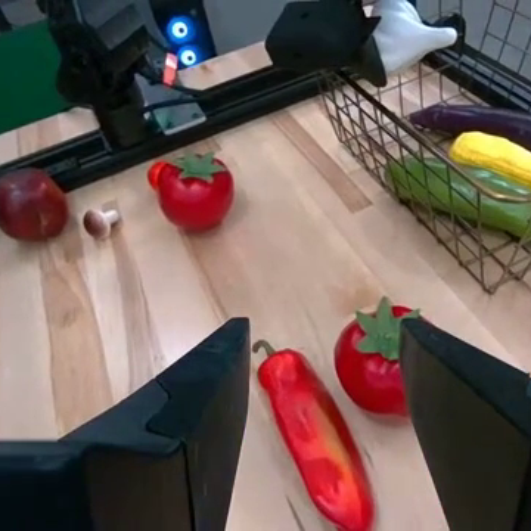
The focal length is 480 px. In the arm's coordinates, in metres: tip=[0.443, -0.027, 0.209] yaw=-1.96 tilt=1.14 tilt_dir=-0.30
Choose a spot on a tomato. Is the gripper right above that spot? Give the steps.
Tomato: at (375, 362)
Spot straight below the gripper: below the picture
Error right in the picture: about 0.011 m
Error up in the picture: about 0.088 m
Picture right, in the arm's axes = (cos(yaw), sin(yaw)) = (cos(-1.96), sin(-1.96)) = (-0.379, -0.925)
Picture up, in the arm's axes = (-sin(yaw), cos(yaw)) = (0.925, -0.379)
Move = error right * picture right + error up * picture up = 0.011 * (-0.379, -0.925) + 0.088 * (0.925, -0.379) = (0.077, -0.044) m
New position = tip + move = (0.443, -0.027) + (0.077, -0.044) = (0.520, -0.071) m
Distance to move = sqrt(0.077^2 + (-0.044)^2) = 0.089 m
Lined up (within 0.02 m)? 0.089 >= 0.02, so no
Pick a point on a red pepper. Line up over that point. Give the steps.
Red pepper: at (314, 435)
Spot straight below the gripper: below the picture
Error right in the picture: about -0.028 m
Error up in the picture: about 0.059 m
Picture right, in the arm's axes = (cos(yaw), sin(yaw)) = (cos(-1.96), sin(-1.96)) = (-0.379, -0.925)
Picture up, in the arm's axes = (-sin(yaw), cos(yaw)) = (0.925, -0.379)
Move = error right * picture right + error up * picture up = -0.028 * (-0.379, -0.925) + 0.059 * (0.925, -0.379) = (0.065, 0.004) m
New position = tip + move = (0.443, -0.027) + (0.065, 0.004) = (0.508, -0.023) m
Distance to move = sqrt(0.065^2 + 0.004^2) = 0.065 m
Lined up already (within 0.02 m)? 0.065 >= 0.02, so no
